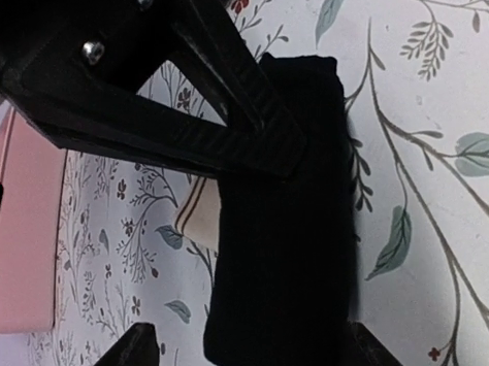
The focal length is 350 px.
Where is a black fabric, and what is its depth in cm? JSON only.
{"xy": [285, 268], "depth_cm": 10.0}
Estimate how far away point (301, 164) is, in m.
0.107
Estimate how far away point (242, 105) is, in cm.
10.0
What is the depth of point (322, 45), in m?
0.152
